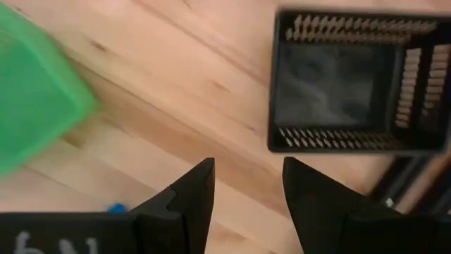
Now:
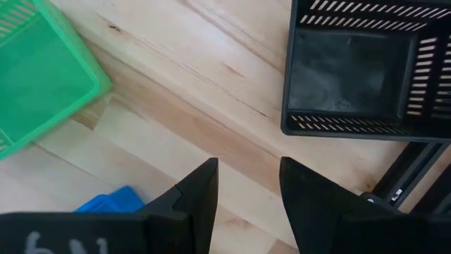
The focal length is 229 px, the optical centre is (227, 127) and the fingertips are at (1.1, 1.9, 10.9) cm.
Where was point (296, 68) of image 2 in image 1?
[282, 82]
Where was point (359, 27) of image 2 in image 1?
[342, 40]
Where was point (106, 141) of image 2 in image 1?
[96, 160]
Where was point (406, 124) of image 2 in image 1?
[394, 137]
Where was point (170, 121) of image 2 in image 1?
[160, 139]
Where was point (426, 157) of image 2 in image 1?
[411, 172]
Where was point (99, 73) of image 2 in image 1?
[85, 93]
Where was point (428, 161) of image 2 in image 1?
[416, 174]
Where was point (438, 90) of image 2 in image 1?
[425, 103]
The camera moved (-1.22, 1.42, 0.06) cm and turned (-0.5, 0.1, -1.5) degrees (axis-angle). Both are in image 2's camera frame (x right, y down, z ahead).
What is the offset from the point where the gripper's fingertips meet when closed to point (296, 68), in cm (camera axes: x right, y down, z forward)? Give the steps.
Match in image 1: (282, 82)
Lens distortion: small, but the shift is too small to rely on once the turn is undone
Estimated depth ≈ 23.2 cm
Right of the camera = (x - centre x) × depth / focal length = (296 - 227) × 23.2 / 229 = 7.0 cm
Down from the camera = (y - centre y) × depth / focal length = (68 - 127) × 23.2 / 229 = -6.0 cm
Offset = (right, down, depth) - fingertips = (7.0, -6.0, 23.2) - (1.1, 1.9, 10.9) = (5.9, -7.9, 12.3) cm
If I closed now, would that point be between the fingertips? no
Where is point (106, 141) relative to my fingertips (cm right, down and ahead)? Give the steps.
Match in image 1: (96, 160)
Lens distortion: small
Corrected for the turn = (96, 160) rotated by (0.5, -0.1, 1.5) degrees = (95, 155)
Shift in y = 155 - 141 = 14 px
Pixels from centre = 155 - 127 = 28 px
Depth = (focal length × move down - pixels from centre × move ahead) / shift = (229 × 1.42 - 28 × 0.06) / 14 = (325.18 - 1.68) / 14 = 323.5 / 14 = 23.1 cm
Right of the camera ≈ -12.4 cm
Down from the camera ≈ 1.4 cm
Offset = (right, down, depth) - fingertips = (-12.4, 1.4, 23.1) - (1.1, 1.9, 10.9) = (-13.5, -0.5, 12.2) cm
If I closed now, would that point be between the fingertips? no
